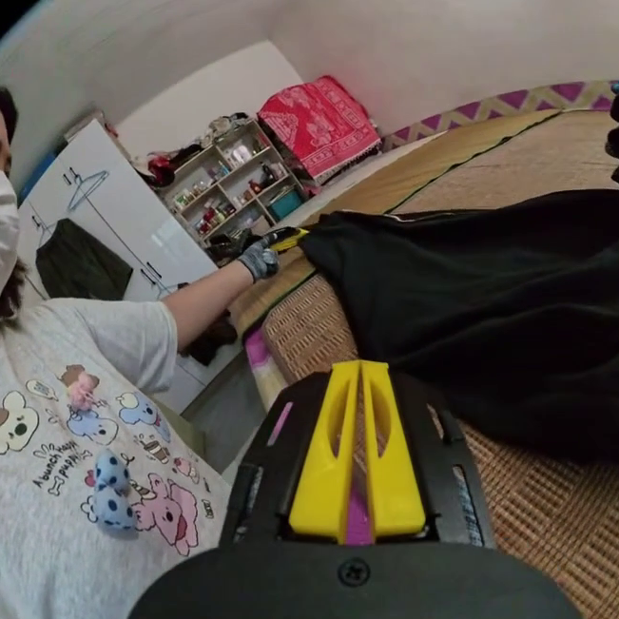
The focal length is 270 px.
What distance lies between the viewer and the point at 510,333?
17.2 centimetres

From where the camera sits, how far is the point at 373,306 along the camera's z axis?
36.3cm

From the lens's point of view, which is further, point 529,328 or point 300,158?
point 300,158

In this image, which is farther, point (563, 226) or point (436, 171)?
point (436, 171)

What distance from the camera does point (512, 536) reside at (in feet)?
0.339

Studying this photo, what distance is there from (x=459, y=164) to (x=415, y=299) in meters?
0.707

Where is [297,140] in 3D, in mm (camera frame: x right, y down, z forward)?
(-177, -1605, 2362)

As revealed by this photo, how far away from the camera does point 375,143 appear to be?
96.15 inches

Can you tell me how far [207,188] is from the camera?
2.467 metres

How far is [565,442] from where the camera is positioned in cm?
10.9

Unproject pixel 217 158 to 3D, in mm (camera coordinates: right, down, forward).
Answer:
(-965, -1533, 2511)

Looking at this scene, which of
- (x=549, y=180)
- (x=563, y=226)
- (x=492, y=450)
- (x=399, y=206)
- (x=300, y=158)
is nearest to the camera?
(x=492, y=450)

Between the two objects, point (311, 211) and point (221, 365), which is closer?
point (311, 211)

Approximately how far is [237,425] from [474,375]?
2.006 metres

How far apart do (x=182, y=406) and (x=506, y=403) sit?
2848 mm

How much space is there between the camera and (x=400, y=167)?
1.191m

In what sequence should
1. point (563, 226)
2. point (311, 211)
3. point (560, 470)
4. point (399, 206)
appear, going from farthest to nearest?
point (311, 211), point (399, 206), point (563, 226), point (560, 470)

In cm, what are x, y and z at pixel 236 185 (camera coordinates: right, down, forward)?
(-76.7, -125.9, 263.2)

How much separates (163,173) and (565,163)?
2707 millimetres

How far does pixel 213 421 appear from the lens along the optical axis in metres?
2.163

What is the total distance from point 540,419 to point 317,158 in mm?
2747

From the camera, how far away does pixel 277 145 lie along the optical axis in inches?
97.99

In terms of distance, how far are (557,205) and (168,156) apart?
9.818ft
